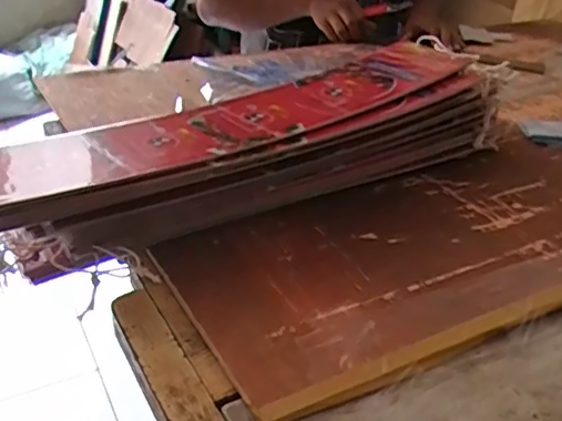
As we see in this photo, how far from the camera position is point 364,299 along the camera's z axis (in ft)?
1.788

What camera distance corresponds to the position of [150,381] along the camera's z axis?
0.470m

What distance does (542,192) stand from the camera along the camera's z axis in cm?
73.0

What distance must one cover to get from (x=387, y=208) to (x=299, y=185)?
104mm

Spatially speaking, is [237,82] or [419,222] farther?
[237,82]

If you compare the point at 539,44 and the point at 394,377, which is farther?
the point at 539,44

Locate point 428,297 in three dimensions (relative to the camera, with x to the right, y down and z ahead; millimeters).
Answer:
(130, 77, 549)

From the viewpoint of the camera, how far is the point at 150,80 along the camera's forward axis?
3.470ft

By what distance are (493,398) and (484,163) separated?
1.314 feet

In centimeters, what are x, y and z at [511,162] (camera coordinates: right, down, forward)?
(29.5, -6.2, 80.3)

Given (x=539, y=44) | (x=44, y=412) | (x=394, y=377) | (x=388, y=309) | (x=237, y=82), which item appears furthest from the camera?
(x=44, y=412)

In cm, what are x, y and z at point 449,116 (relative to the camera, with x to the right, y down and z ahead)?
(20.3, -11.3, 75.2)

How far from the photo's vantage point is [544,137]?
2.848 feet

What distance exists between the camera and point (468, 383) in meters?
0.478

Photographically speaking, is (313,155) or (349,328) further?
(313,155)

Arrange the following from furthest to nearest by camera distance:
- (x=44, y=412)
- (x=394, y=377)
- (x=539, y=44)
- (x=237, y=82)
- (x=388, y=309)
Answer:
(x=44, y=412)
(x=539, y=44)
(x=237, y=82)
(x=388, y=309)
(x=394, y=377)

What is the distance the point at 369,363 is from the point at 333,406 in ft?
0.157

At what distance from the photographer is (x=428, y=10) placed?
4.507 ft

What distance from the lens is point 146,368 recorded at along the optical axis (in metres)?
0.478

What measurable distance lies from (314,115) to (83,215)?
269mm

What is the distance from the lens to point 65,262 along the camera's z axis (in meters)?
0.556

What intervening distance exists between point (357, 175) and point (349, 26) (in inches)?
27.51

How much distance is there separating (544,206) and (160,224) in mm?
427
